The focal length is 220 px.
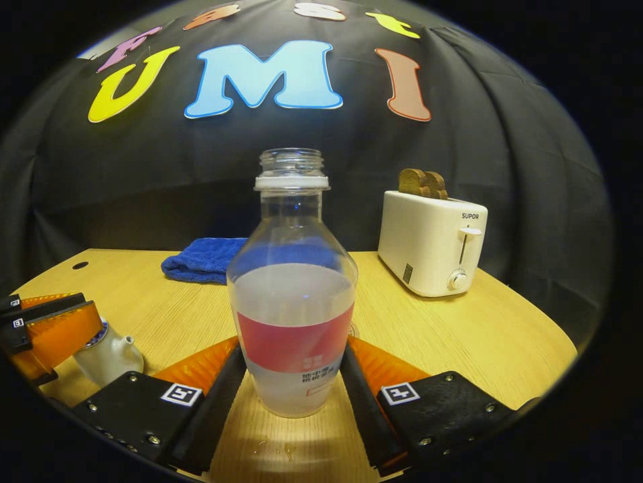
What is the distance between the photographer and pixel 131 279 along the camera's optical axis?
10.78 inches

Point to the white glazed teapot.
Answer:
(108, 355)

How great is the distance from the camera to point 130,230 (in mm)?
385

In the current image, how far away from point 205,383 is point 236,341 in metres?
0.049

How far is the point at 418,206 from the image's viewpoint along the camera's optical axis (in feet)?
0.916

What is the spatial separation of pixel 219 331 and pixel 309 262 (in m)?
0.192

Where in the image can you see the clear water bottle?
[291,295]

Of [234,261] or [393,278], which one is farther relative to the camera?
[393,278]

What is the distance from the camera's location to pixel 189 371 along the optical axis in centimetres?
7.3

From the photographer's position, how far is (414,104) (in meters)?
0.412

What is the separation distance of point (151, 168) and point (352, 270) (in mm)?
516

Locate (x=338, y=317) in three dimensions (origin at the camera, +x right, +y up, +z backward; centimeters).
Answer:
(0.8, -3.5, -8.2)

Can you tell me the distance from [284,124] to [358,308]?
0.409m

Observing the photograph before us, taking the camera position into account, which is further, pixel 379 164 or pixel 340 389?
pixel 379 164

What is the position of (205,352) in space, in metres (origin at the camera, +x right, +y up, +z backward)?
(-0.067, -0.076, -0.097)

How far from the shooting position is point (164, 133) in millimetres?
322

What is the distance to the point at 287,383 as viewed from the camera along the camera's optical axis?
0.282ft

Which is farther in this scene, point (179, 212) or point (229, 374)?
point (179, 212)

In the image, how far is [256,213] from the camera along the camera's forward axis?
42.8 centimetres
